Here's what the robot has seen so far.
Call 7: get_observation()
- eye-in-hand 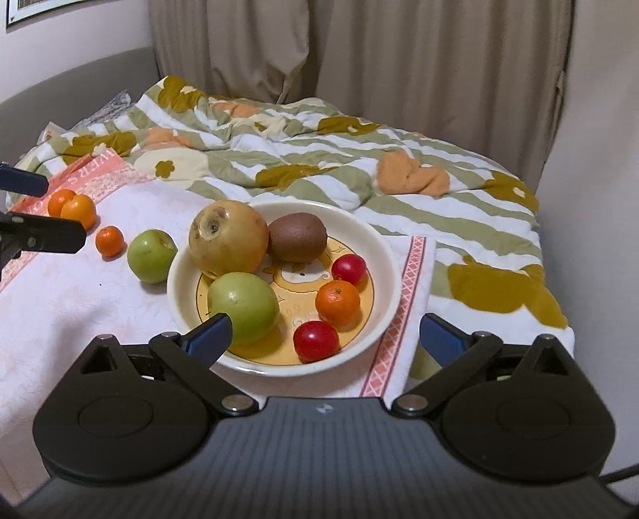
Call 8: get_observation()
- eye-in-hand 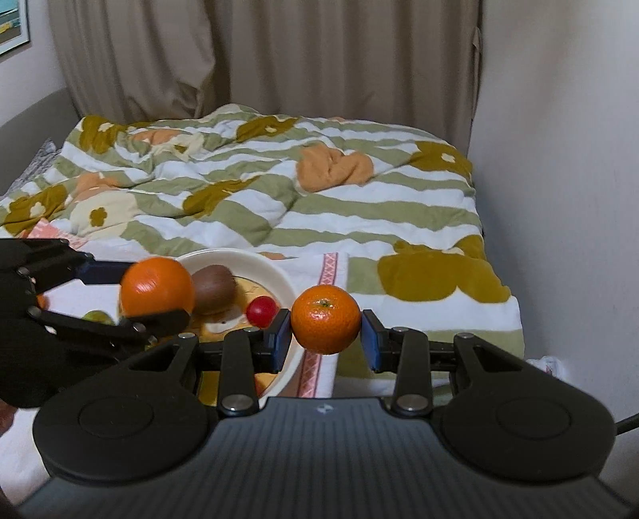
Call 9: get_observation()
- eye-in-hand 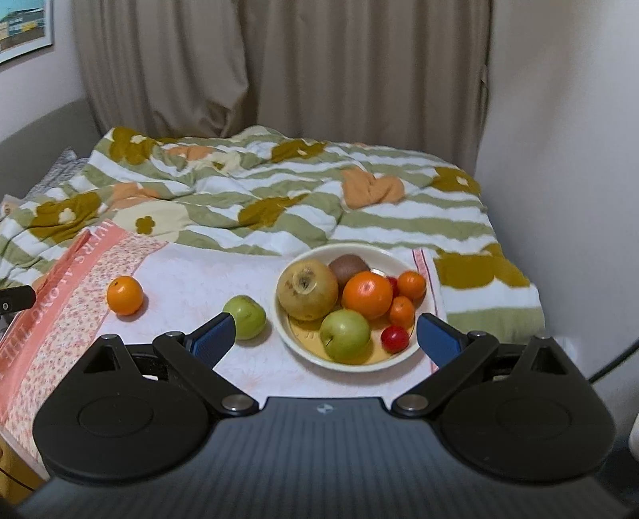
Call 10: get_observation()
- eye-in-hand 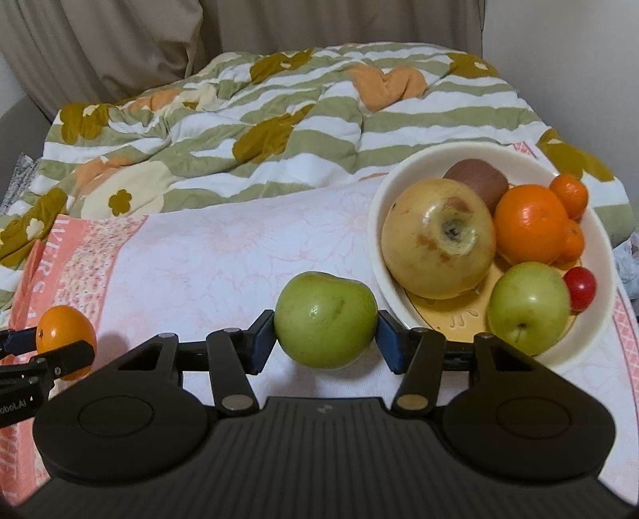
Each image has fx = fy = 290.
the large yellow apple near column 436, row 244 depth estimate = 0.144 metres
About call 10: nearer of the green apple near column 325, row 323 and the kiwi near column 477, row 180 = the green apple
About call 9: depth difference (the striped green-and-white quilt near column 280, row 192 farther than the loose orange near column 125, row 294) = 0.622 metres
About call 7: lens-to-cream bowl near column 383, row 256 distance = 0.272 metres
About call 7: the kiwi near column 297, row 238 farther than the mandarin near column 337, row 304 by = 0.044 metres
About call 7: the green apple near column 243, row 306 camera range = 0.196 metres
